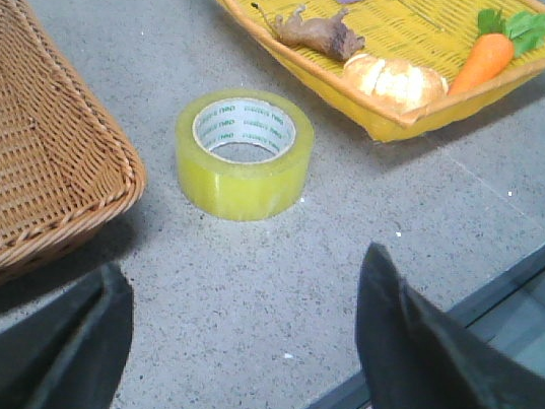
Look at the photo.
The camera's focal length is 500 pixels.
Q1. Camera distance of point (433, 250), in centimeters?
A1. I'd estimate 38.9 cm.

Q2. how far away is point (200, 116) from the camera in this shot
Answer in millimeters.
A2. Estimated at 403 mm.

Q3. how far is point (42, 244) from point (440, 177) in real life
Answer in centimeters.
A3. About 32.7 cm apart.

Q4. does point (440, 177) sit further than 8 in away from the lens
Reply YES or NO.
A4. YES

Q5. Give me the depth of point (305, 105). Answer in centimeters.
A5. Approximately 50.0 cm.

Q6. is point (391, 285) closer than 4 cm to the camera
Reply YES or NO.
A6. NO

